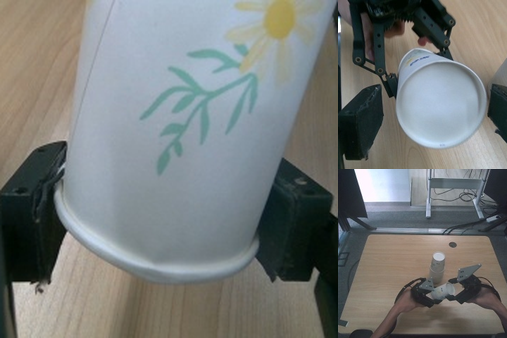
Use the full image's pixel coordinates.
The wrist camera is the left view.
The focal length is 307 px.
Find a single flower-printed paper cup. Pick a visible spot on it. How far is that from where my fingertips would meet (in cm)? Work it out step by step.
Where the fingertips would meet: at (159, 174), depth ≈ 11.2 cm
Single flower-printed paper cup: at (186, 141), depth ≈ 6.3 cm
Ahead = object depth - fingertip depth = 6.3 - 11.2 = -4.9 cm
Right of the fingertips ≈ 0.1 cm
Down from the fingertips ≈ -0.8 cm
Total distance = √(ahead² + right² + down²) = √((-4.9)² + 0.1² + (-0.8)²) = 5.0 cm
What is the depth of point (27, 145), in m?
0.204
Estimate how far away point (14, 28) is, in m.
0.269
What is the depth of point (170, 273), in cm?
7.2
